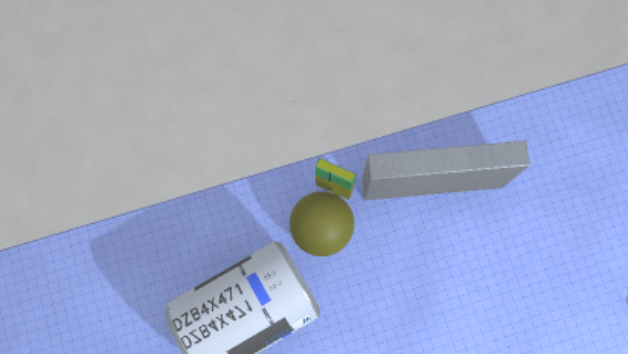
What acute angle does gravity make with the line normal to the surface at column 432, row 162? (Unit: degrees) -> 0
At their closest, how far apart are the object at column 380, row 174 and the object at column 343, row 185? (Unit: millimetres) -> 10
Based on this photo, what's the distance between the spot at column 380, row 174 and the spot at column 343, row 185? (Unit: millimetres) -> 43
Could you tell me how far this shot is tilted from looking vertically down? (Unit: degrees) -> 14
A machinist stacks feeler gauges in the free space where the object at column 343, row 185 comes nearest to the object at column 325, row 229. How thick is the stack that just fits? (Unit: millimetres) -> 7
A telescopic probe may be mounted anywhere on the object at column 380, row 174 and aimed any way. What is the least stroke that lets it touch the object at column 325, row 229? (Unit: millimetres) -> 19
